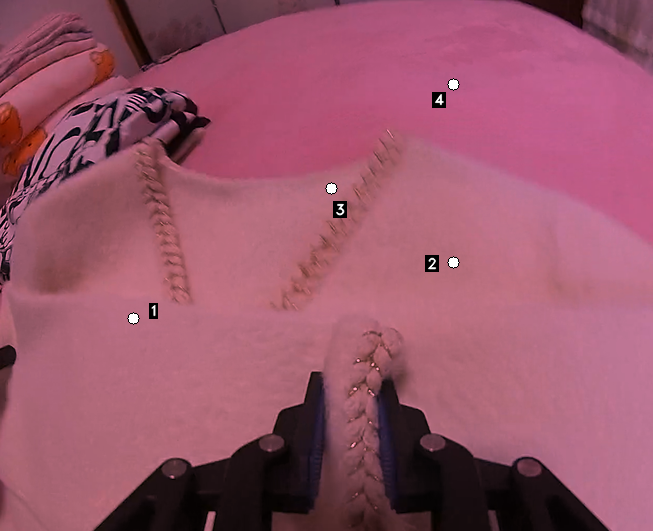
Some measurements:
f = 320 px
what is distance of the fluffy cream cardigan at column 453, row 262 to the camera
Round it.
0.14m
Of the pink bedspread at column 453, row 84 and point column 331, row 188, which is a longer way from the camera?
the pink bedspread at column 453, row 84
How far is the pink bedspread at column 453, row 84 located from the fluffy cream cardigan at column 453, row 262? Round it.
0.23m
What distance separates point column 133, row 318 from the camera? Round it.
0.16m
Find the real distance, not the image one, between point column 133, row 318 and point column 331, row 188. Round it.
0.14m
